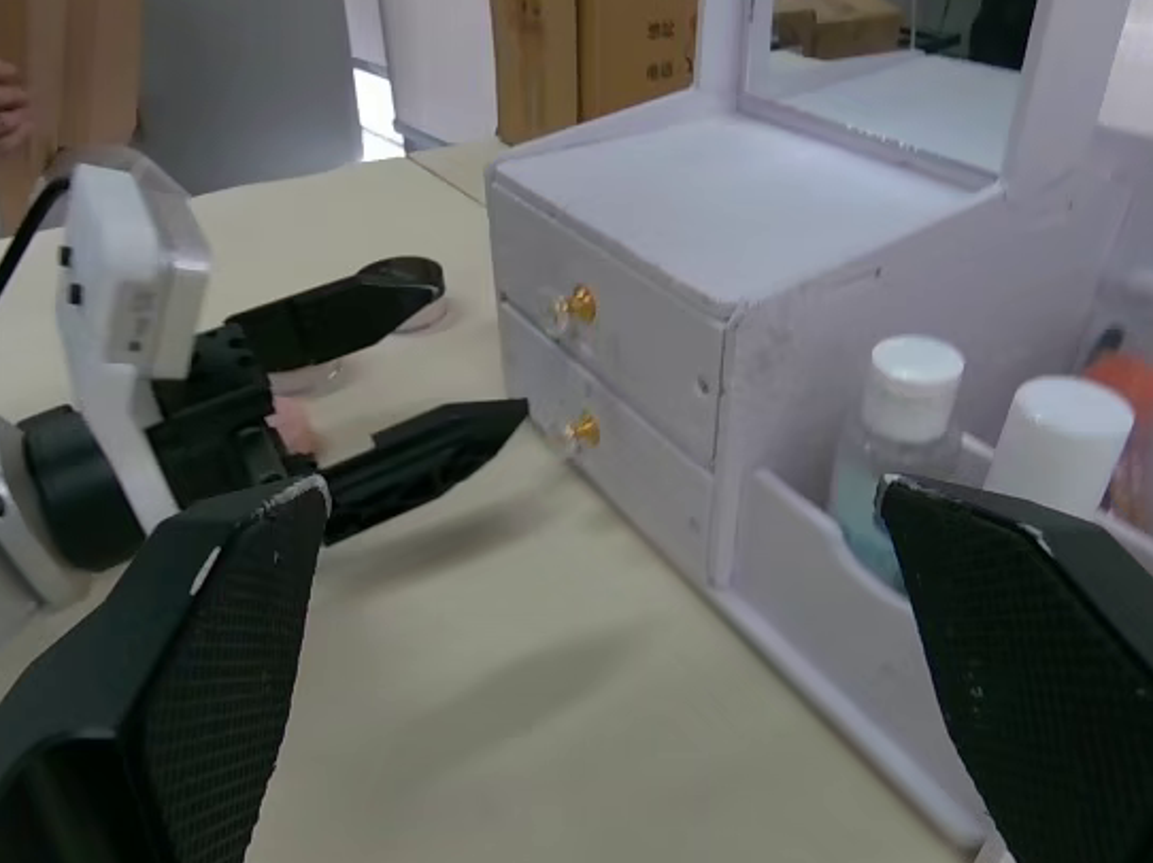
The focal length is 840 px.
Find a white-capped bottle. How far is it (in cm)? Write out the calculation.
Pixel: (898, 432)
Edge pixels: (844, 437), (950, 475)
Apparent span = √((950 − 844)² + (475 − 437)²) = 113 px
Actual span ≈ 2.8 cm
Distance = focal length × actual span / apparent span = 840 × 2.8 / 113 = 20.8 cm
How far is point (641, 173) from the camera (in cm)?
32.0
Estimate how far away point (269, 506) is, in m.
0.083
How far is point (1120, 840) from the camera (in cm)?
6.3
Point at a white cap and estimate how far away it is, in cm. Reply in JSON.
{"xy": [1068, 426], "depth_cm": 18.2}
